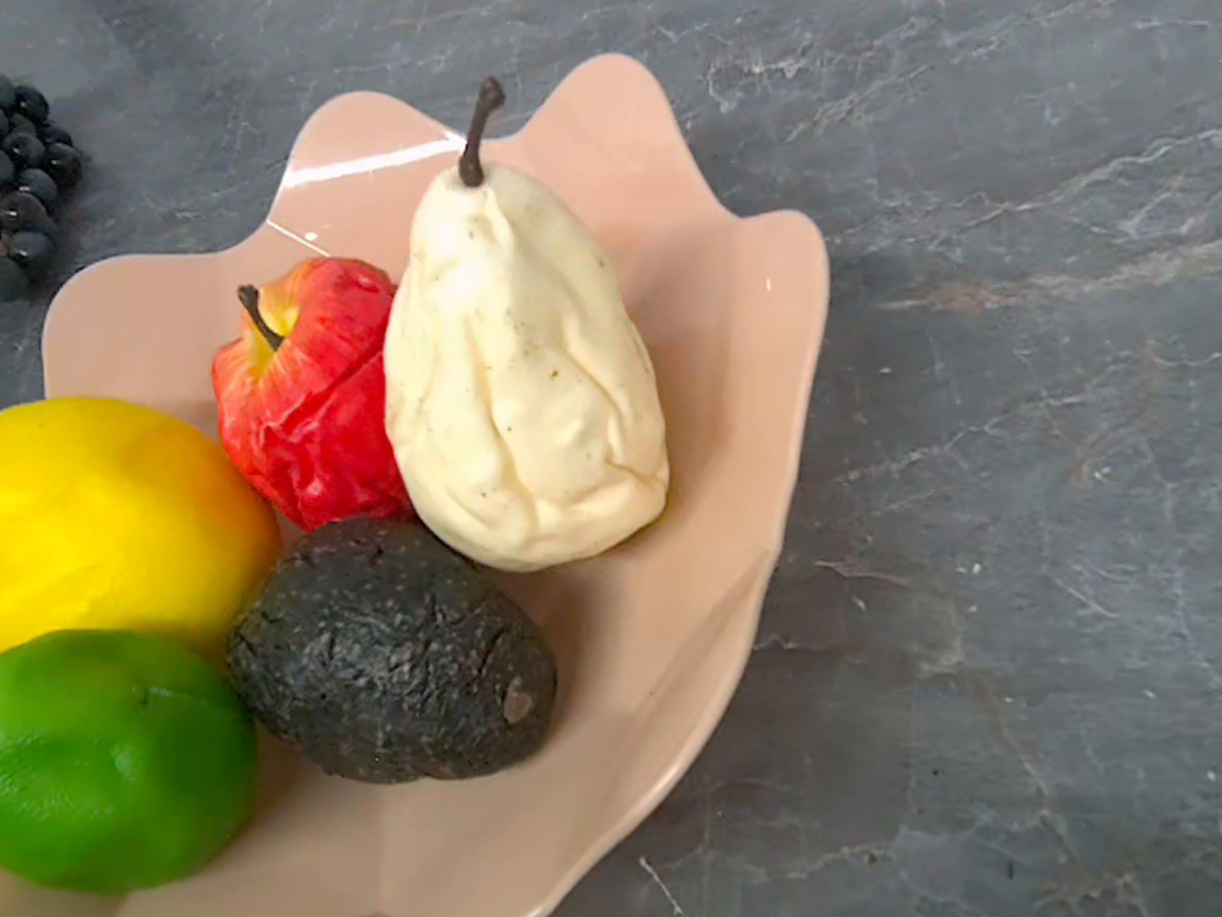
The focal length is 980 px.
If a laser pointer's dot moved from the pear to the red apple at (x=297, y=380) on a screen displaying this picture, would it travel right or left?
left
With the camera turning rightward, would whatever is at the centre of the current view leave the shot later or earlier than the dark avocado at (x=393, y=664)?
later
If the picture stays fixed, which way must the frame move to put the dark avocado in the centre, right or left?
left
If a scanner moves across this frame right to left, which of the pear or the red apple gets scanned earlier?
the pear
